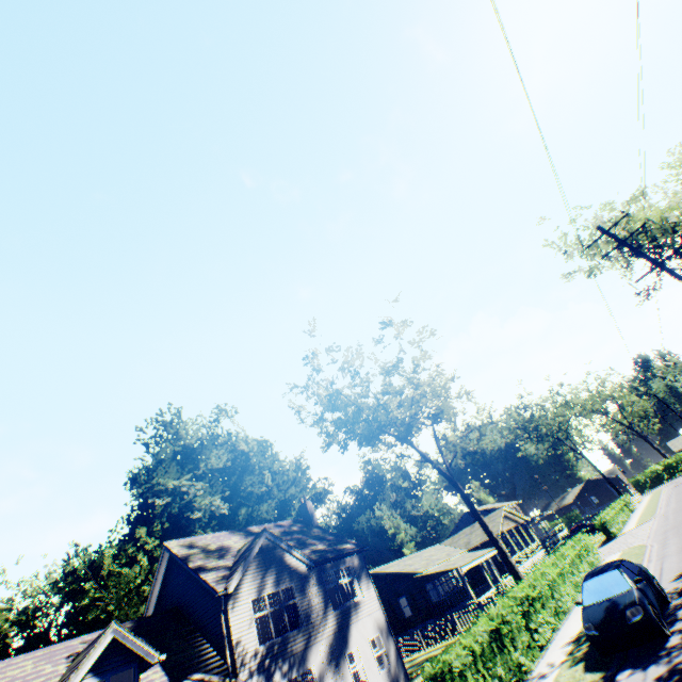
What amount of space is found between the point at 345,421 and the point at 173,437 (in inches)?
1123

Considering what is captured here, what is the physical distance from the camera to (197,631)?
17.2 m

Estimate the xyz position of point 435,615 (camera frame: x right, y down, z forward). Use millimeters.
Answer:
(8465, 24631, 30609)

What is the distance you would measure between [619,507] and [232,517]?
48.6 metres

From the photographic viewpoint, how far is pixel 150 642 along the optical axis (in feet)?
53.0

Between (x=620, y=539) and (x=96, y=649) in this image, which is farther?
(x=620, y=539)

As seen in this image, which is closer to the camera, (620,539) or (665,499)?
(620,539)

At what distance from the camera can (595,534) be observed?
41875 mm

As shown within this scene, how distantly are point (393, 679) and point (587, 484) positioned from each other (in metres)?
81.4

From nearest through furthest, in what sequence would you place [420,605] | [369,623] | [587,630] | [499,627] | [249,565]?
[587,630] → [499,627] → [249,565] → [369,623] → [420,605]

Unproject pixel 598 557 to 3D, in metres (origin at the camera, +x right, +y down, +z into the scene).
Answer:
(17.11, 14.42, 22.67)

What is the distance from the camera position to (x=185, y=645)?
53.1 feet

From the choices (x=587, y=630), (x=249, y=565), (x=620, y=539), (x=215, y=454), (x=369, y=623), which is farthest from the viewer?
(x=215, y=454)

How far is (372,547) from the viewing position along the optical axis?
68.4 m

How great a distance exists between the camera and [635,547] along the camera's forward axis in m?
22.0

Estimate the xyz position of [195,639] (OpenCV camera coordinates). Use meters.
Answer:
(-7.09, 14.57, 16.62)

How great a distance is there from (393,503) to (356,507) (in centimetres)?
875

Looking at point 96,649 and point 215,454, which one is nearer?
point 96,649

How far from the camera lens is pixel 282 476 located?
58750 mm

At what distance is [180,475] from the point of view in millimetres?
44344

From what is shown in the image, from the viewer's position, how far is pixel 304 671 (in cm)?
1634

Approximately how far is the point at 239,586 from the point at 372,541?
186 ft

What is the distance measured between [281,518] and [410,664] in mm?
39730
